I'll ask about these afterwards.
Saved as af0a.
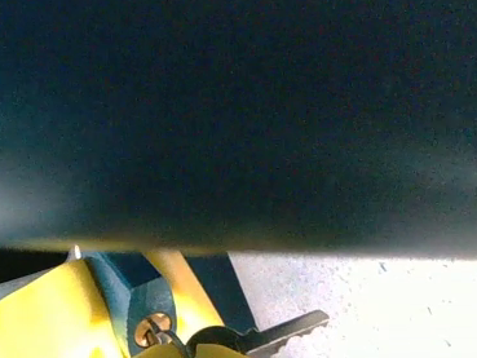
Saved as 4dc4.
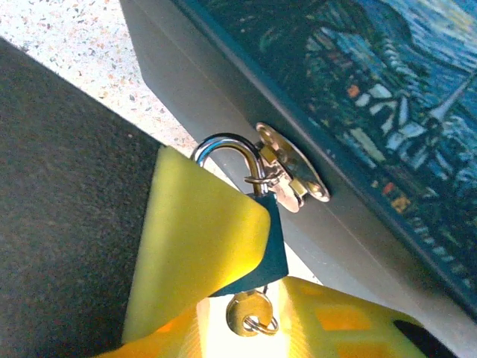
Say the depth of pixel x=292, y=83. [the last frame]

6.4 cm

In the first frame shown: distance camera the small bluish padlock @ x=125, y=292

9.3 cm

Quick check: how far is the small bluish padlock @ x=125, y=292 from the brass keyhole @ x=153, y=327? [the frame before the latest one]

1.2 cm

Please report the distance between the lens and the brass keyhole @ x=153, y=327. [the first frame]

10.0 cm

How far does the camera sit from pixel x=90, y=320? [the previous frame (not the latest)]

9.9 cm

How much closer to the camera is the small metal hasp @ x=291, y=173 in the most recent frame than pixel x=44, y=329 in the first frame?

2.7 cm

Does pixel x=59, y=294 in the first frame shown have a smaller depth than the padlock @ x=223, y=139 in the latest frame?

no

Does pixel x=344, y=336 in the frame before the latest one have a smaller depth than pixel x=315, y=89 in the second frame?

no

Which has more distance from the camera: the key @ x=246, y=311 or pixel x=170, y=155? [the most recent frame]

the key @ x=246, y=311

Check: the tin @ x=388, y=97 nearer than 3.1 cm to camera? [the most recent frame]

no

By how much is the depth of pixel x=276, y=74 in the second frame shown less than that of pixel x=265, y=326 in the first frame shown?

58.2 cm

